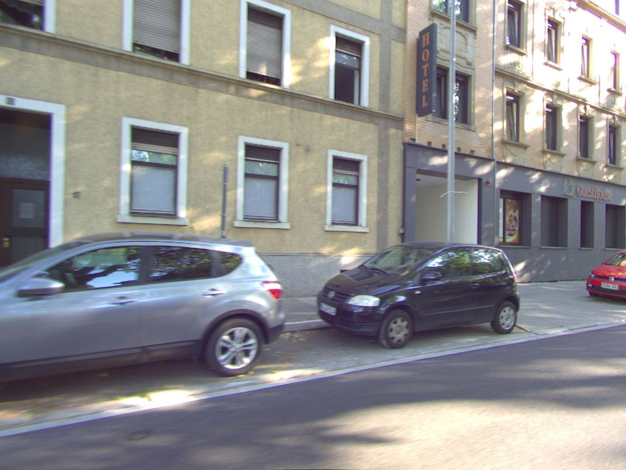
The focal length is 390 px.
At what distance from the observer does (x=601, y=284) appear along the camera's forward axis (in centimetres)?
1098

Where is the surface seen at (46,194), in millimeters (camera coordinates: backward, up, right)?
(-7431, 741, -5100)

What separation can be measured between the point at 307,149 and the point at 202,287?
6677mm

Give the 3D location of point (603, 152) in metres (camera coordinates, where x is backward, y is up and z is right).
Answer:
(-17.73, 3.65, 13.41)

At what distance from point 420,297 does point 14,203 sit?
8227mm

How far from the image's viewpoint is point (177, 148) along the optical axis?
8584 mm

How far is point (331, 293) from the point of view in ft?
19.9

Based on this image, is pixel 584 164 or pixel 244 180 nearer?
pixel 244 180

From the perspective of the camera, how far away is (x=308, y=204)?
10.2 m

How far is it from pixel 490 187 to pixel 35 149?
13.2m

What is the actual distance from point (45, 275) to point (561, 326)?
8318 mm

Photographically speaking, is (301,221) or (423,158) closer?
(301,221)

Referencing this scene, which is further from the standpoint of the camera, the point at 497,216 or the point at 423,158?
the point at 497,216

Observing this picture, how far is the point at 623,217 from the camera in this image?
18486 millimetres

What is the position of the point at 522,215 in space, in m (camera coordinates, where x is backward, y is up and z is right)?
(-15.02, 0.74, 8.19)

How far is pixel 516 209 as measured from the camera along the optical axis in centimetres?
1515

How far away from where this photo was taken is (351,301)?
5774 millimetres

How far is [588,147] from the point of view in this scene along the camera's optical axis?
17.1 m

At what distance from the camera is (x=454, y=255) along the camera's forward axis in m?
8.02

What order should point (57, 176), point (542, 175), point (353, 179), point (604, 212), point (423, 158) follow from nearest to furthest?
1. point (57, 176)
2. point (353, 179)
3. point (423, 158)
4. point (542, 175)
5. point (604, 212)

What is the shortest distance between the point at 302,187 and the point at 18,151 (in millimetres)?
6150

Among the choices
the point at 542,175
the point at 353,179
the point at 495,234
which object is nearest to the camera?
the point at 353,179

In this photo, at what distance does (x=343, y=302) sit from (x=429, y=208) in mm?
10513
